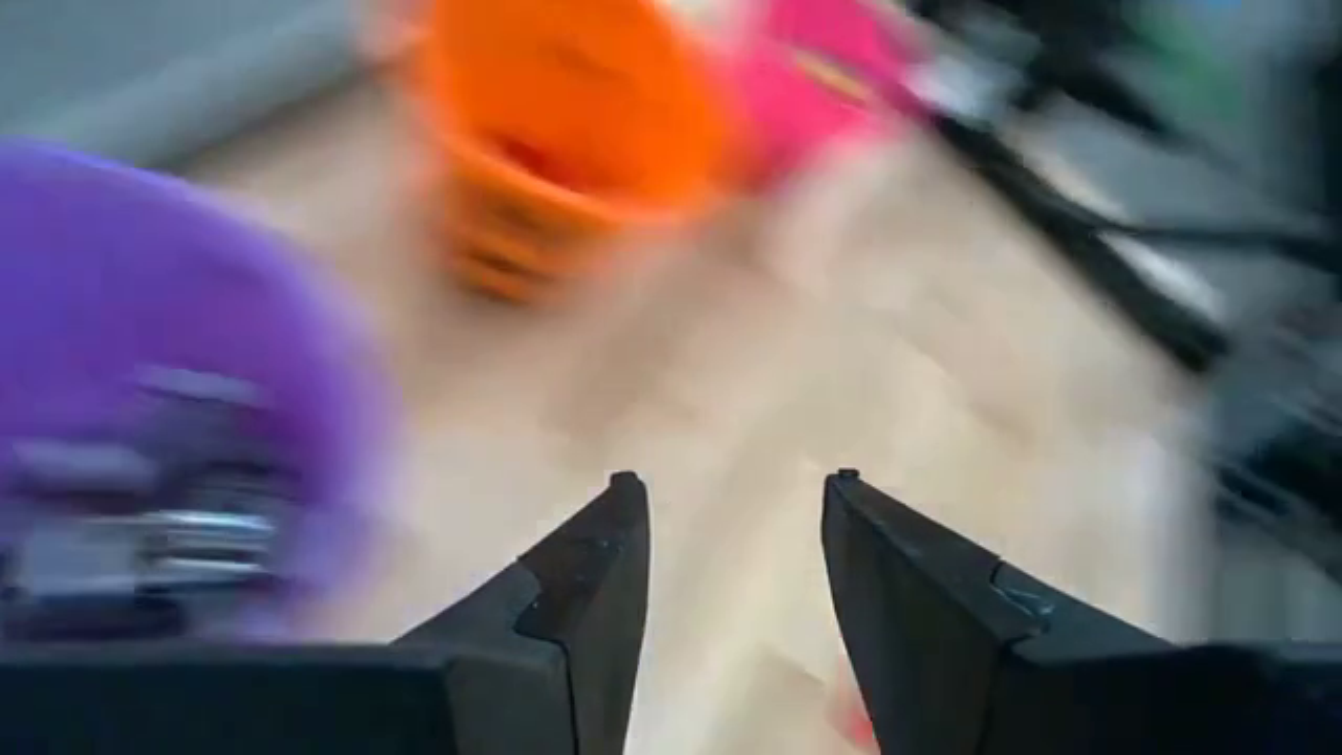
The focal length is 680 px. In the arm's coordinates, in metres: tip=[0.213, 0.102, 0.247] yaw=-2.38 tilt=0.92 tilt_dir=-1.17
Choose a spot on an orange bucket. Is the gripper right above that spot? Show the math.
Orange bucket: at (567, 97)
Spot straight below the gripper: (472, 666)
Gap right in the image ≈ 0.001 m
Gap up in the image ≈ 0.308 m
Image right, in the arm's axes = (cos(yaw), sin(yaw)) = (cos(-2.38), sin(-2.38)) = (-0.724, -0.690)
Image up, in the arm's axes = (-sin(yaw), cos(yaw)) = (0.690, -0.724)
Move = gap right * image right + gap up * image up = 0.001 * (-0.724, -0.690) + 0.308 * (0.690, -0.724) = (0.212, -0.224) m
Goal = tip + move = (0.213, 0.102) + (0.212, -0.224) = (0.425, -0.122) m
Distance to move = sqrt(0.212^2 + (-0.224)^2) = 0.308 m
Lined up (within 0.02 m)? 0.308 >= 0.02, so no
